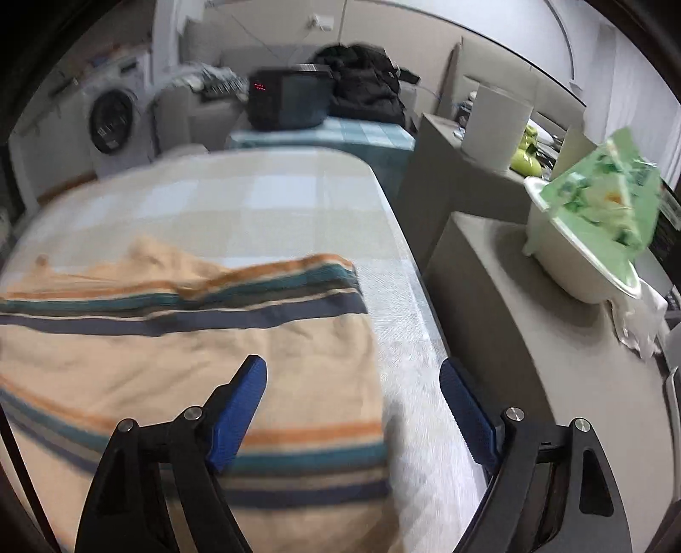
In this image, the depth of the spot at [338, 368] is roughly 0.151m.
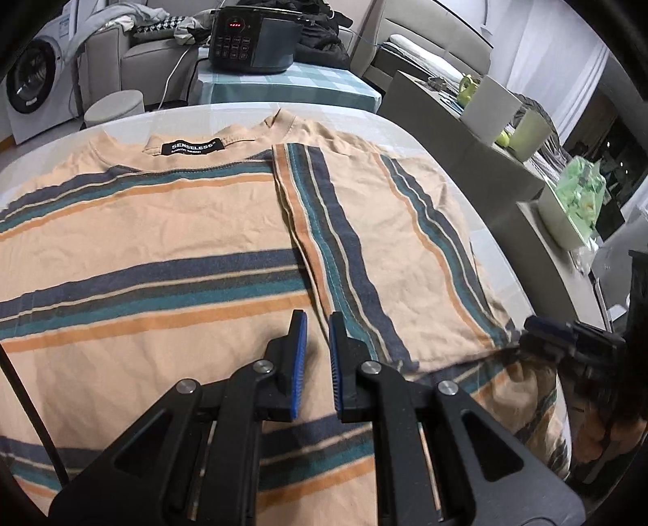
In this image, the depth of the spot at [340, 308] is roughly 0.150m.
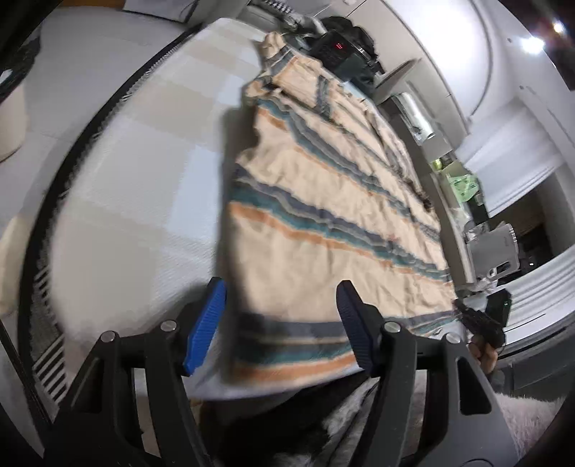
In this image, the depth of the spot at [284, 248] is roughly 0.174m.
